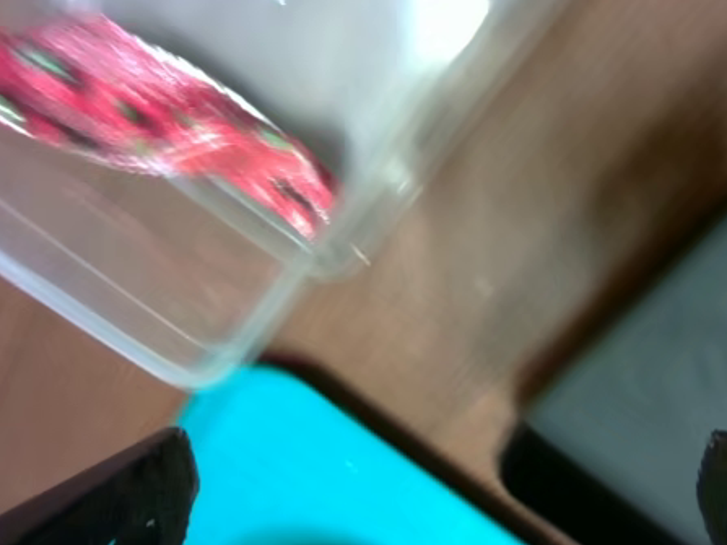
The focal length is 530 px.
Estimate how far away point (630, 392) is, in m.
0.246
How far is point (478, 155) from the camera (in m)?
0.226
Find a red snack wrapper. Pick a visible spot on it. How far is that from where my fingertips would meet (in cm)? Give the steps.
Where the fingertips would meet: at (443, 458), depth ≈ 9.5 cm
Red snack wrapper: at (67, 80), depth ≈ 19.8 cm
Ahead = object depth − fingertip depth = 19.8 − 9.5 = 10.3 cm
Right of the fingertips ≈ -14.2 cm
Down from the fingertips ≈ -10.5 cm
Distance = √(ahead² + right² + down²) = √(10.3² + (-14.2)² + (-10.5)²) = 20.4 cm
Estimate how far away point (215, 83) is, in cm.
21.5
